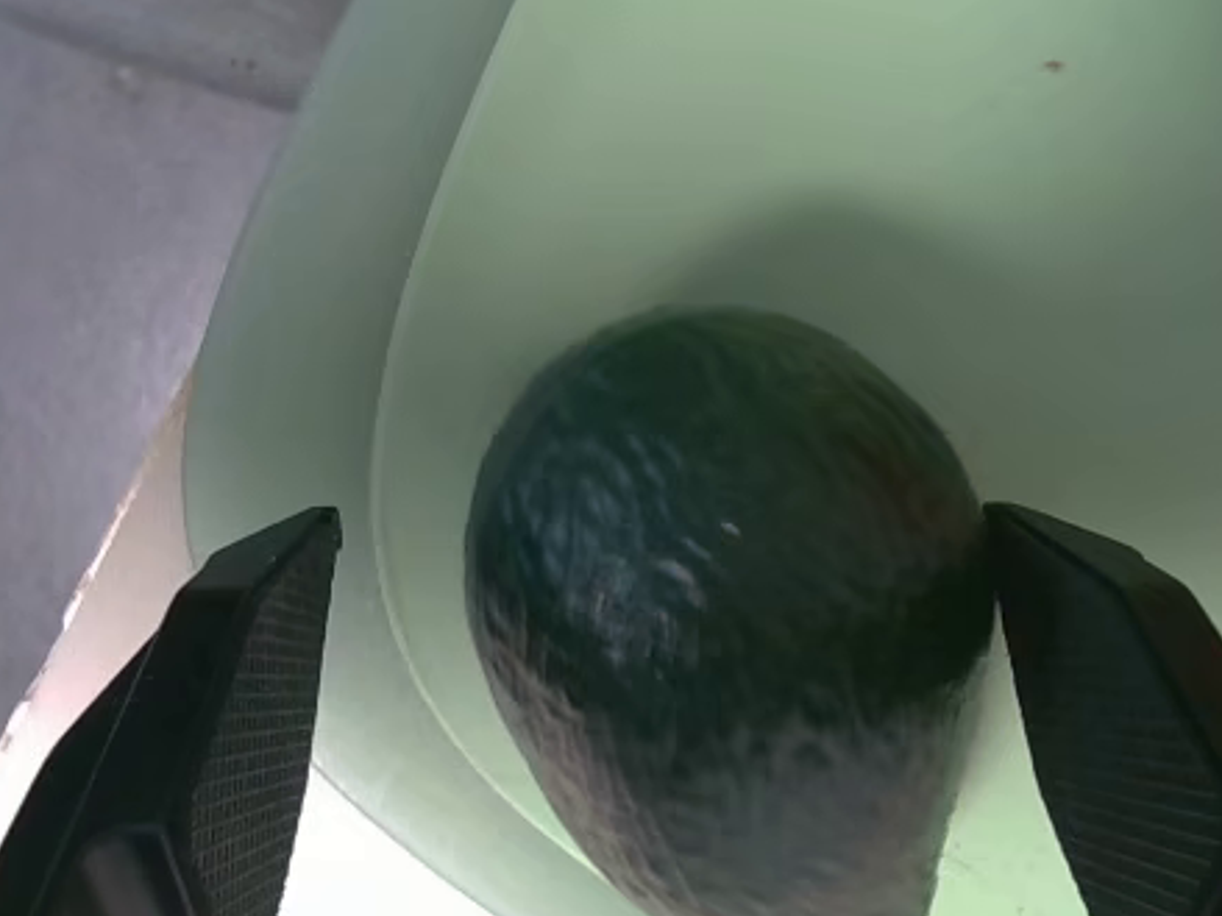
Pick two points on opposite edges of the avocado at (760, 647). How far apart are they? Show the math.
Actual size ≈ 5.6 cm
Endpoints: (465, 582), (974, 694)
Size in pixels = √((974 − 465)² + (694 − 582)²) = 521 px
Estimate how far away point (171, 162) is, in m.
1.003
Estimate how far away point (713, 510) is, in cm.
10.5
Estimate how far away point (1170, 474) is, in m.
0.148
